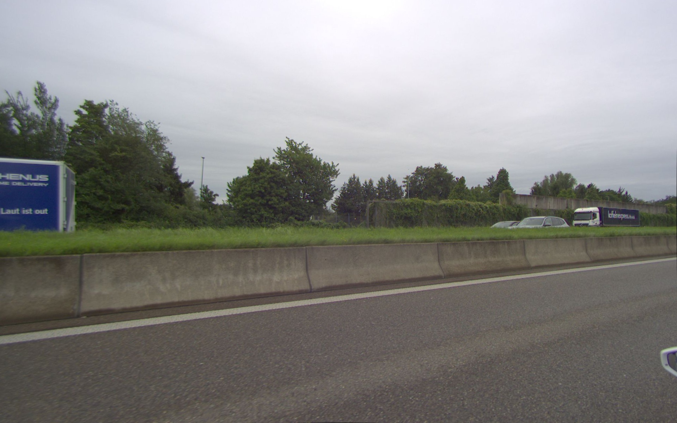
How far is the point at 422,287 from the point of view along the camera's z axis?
6.97m

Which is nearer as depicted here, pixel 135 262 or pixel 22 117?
pixel 135 262

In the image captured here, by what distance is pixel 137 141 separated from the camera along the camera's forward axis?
32.9 metres

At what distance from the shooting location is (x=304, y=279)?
6.56 meters

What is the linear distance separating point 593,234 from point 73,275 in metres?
14.9

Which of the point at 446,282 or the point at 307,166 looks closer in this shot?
the point at 446,282

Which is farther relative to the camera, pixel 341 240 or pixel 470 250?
pixel 470 250

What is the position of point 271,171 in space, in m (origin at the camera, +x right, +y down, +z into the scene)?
(-7.77, -4.57, 38.72)

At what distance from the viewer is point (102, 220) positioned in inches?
473

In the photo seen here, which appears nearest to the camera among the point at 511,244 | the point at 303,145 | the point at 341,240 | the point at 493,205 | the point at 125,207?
the point at 341,240

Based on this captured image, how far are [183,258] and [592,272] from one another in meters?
9.94

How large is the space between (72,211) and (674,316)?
13.2 metres

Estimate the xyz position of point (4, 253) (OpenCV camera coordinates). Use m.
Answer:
(-4.52, 0.52, 4.65)

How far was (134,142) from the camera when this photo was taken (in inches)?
1312

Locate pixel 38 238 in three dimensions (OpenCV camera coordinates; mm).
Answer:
(-5331, 419, 6127)

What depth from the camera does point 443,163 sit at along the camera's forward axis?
7377cm

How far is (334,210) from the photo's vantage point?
65.6 metres

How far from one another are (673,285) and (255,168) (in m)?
35.6

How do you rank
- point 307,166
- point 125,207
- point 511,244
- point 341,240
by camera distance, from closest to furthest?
1. point 341,240
2. point 511,244
3. point 125,207
4. point 307,166

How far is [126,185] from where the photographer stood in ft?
40.7

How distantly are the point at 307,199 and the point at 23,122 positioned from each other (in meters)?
27.1

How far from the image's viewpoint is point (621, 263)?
11043 millimetres

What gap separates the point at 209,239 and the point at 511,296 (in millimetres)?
5477
